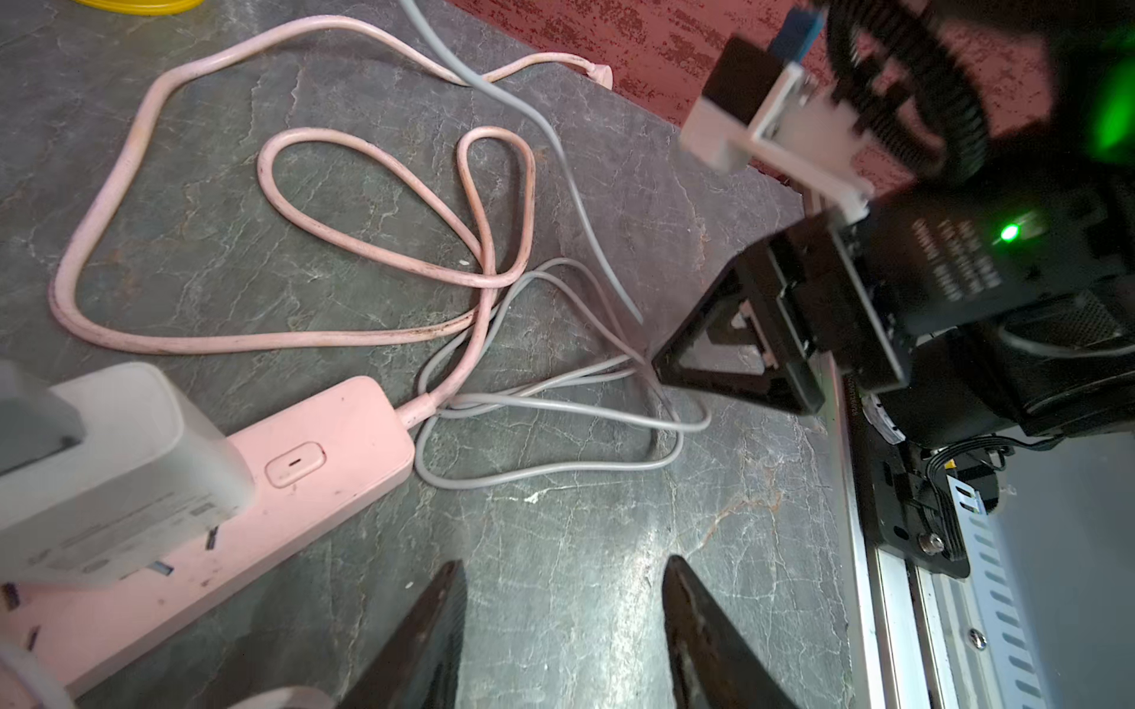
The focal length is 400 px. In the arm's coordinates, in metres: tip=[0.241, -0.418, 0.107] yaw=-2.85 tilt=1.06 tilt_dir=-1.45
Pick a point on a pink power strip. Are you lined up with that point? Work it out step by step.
Pink power strip: pixel (328, 454)
Where the gripper would land, going straight down: (499, 597)
Error right in the image ≈ -0.075 m
Error up in the image ≈ 0.043 m
Image right, in the arm's axes = (cos(yaw), sin(yaw)) = (cos(-2.85), sin(-2.85)) = (-0.958, -0.287)
Image up, in the arm's axes = (-sin(yaw), cos(yaw)) = (0.287, -0.958)
Move = error right × image right + error up × image up = -0.075 × (-0.958, -0.287) + 0.043 × (0.287, -0.958) = (0.084, -0.020) m
Goal = tip + move = (0.241, -0.418) + (0.084, -0.020) = (0.325, -0.438) m
Length of the move = √(0.084² + (-0.020)²) = 0.086 m
Lined up (within 0.02 m)? 0.086 ≥ 0.02, so no
